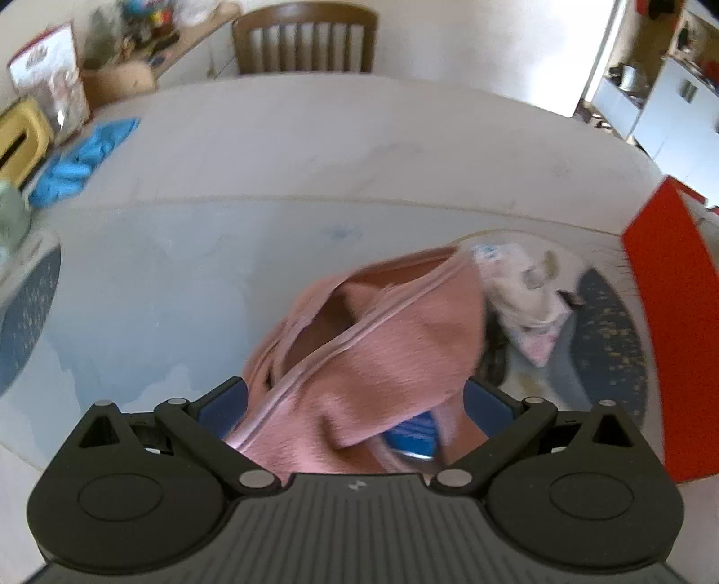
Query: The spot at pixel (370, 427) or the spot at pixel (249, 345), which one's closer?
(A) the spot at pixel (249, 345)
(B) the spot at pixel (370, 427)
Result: (B)
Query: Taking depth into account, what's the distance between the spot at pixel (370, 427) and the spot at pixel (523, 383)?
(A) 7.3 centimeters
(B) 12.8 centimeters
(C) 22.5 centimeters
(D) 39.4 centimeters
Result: (B)
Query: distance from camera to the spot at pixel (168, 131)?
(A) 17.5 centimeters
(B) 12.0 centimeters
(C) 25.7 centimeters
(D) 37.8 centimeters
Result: (D)
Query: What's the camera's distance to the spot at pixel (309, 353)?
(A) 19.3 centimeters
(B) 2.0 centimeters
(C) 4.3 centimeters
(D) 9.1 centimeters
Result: (A)
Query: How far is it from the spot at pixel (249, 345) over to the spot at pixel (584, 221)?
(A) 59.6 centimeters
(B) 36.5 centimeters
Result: (B)
